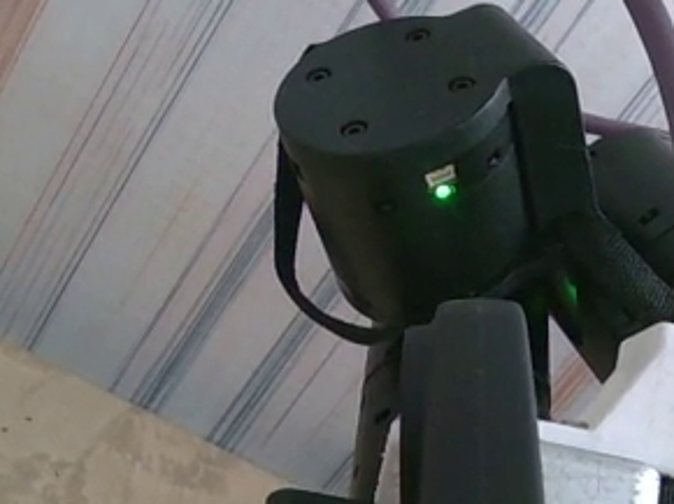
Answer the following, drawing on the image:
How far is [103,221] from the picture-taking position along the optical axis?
74.6cm

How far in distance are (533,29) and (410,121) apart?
19.54 inches

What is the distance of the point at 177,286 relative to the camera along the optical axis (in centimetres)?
76.6

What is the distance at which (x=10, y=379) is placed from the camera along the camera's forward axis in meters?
0.676

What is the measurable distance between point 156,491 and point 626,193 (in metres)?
0.498

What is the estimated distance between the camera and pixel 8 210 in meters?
0.743

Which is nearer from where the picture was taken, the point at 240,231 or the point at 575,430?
the point at 575,430

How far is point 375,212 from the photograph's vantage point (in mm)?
220

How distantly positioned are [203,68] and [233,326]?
212mm

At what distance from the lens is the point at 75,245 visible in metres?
0.753

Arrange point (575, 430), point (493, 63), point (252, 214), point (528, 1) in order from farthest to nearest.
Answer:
point (252, 214) → point (528, 1) → point (493, 63) → point (575, 430)

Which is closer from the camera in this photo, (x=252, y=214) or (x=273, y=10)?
(x=273, y=10)

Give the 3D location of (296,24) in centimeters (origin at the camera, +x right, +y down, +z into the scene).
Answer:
(-2.7, -16.2, 68.3)

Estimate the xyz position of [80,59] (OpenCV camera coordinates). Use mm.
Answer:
(-181, -136, 697)

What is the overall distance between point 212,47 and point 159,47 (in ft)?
0.124

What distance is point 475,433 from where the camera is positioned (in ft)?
0.264

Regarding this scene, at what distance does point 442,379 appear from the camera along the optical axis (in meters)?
0.087

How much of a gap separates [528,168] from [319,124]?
52 millimetres

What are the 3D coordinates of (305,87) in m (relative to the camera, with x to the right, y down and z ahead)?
(-0.007, -0.041, 0.236)

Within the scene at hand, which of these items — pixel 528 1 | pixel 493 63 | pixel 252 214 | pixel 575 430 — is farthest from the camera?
pixel 252 214

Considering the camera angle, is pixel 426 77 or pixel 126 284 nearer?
pixel 426 77

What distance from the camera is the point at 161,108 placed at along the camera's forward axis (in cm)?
70.9

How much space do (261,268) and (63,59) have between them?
21.0 cm
